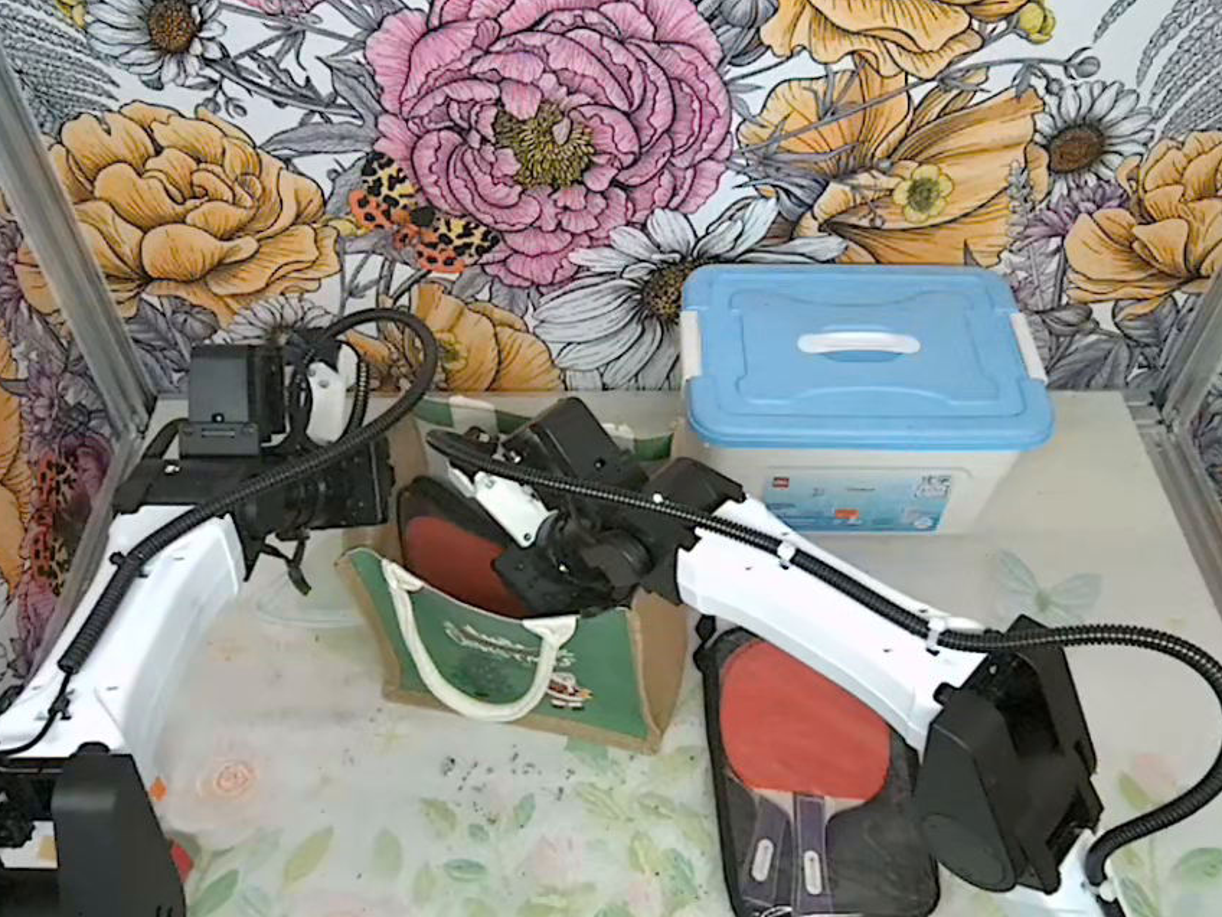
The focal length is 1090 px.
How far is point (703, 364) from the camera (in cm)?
102.1
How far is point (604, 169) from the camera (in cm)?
107.0
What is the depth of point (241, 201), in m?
1.090
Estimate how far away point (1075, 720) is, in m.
0.586
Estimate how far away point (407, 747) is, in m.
0.976
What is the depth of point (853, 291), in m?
1.145
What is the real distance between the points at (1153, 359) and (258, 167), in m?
0.995
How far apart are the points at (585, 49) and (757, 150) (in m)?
0.191
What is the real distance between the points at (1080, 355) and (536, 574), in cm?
76.0
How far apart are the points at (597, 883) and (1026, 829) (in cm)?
41.7
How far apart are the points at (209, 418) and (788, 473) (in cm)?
54.2
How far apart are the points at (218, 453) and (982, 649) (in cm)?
46.6
